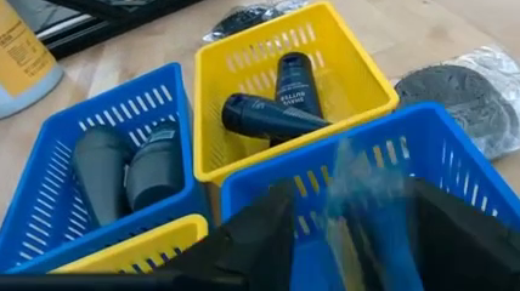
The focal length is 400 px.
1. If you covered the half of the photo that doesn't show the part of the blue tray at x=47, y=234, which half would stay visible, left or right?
left
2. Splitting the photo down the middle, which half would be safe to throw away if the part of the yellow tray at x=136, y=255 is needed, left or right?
right
